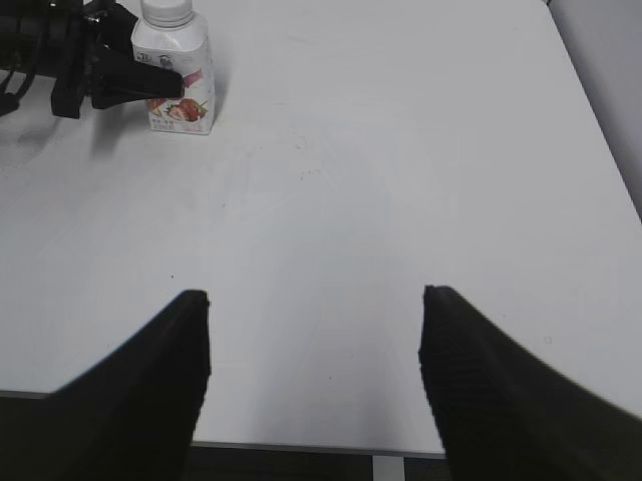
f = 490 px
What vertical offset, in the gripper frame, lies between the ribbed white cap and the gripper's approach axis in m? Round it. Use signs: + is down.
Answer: -0.06
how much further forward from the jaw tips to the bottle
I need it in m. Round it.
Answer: 0.32
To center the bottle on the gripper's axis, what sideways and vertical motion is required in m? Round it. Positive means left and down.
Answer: 0.11, -0.04
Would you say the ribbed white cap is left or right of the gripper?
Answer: left
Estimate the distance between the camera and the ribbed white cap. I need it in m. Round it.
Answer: 0.39
